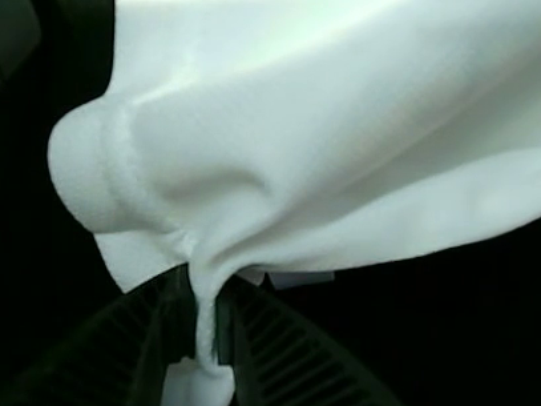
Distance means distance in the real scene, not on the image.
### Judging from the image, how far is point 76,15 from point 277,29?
44 millimetres

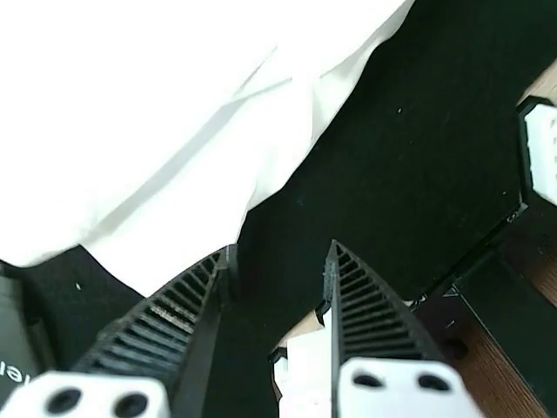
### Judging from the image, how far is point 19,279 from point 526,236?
338 millimetres

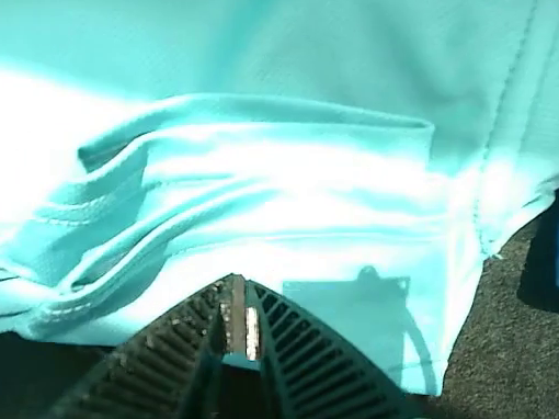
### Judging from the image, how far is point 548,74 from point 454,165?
36 millimetres

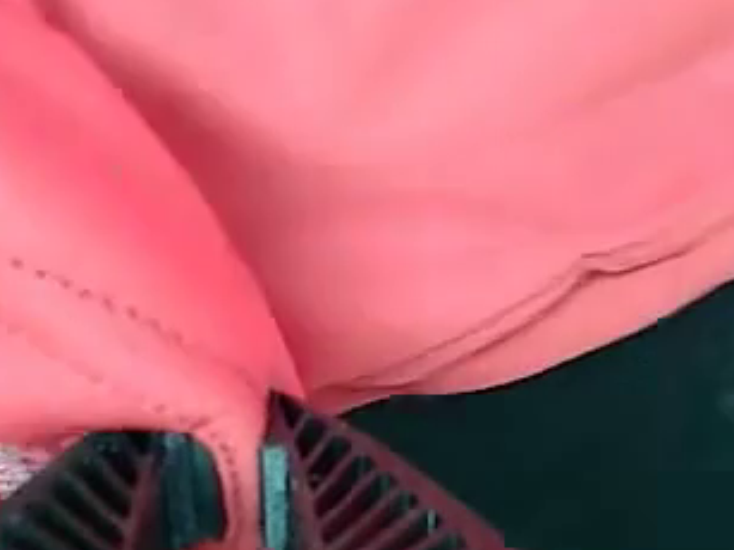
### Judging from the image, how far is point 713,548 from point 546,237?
107 millimetres

